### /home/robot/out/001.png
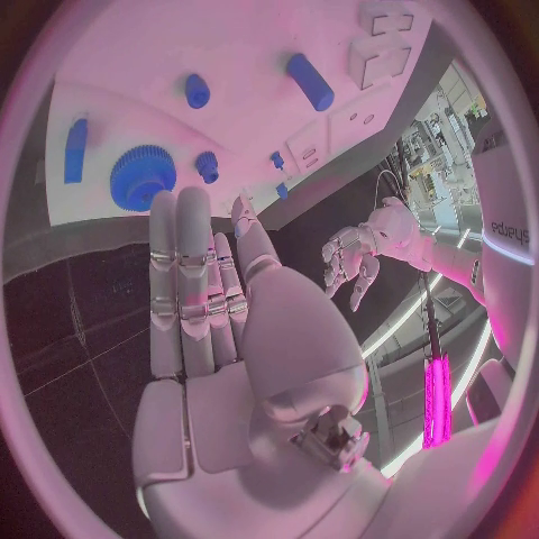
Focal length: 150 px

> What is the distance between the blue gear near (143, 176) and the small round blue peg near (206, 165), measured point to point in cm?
6.1 centimeters
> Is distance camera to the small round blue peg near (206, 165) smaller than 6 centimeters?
no
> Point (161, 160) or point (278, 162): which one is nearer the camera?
point (161, 160)
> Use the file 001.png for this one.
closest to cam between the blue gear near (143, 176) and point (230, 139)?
the blue gear near (143, 176)
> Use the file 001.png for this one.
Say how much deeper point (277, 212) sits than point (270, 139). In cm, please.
32.1 centimeters
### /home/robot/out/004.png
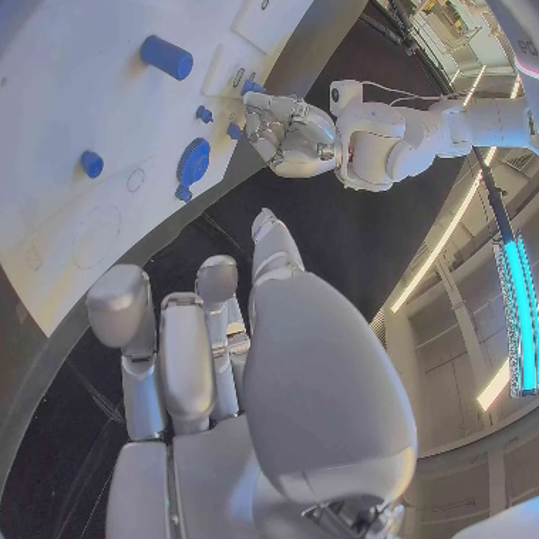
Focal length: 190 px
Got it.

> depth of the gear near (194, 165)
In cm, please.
24.3 centimeters
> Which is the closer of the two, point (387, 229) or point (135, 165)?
point (135, 165)
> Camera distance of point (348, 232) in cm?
108.4 centimeters
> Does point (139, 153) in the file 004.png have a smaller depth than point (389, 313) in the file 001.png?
yes
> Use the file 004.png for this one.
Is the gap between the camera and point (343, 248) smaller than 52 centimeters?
no
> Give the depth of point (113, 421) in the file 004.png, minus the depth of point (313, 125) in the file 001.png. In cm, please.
27.8 centimeters
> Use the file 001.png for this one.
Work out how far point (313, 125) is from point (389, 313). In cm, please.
152.1 centimeters
